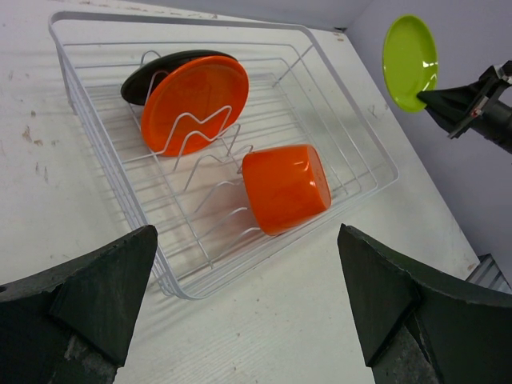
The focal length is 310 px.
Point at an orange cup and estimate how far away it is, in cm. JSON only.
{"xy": [285, 180], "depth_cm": 34.9}
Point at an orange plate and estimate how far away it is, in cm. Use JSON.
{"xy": [210, 83], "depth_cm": 36.7}
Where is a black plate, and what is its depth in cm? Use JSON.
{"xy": [134, 90], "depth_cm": 35.1}
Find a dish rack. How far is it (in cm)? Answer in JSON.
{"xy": [190, 195], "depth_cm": 41.7}
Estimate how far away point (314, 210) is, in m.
0.355
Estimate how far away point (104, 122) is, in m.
0.397
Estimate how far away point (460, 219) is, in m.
0.809
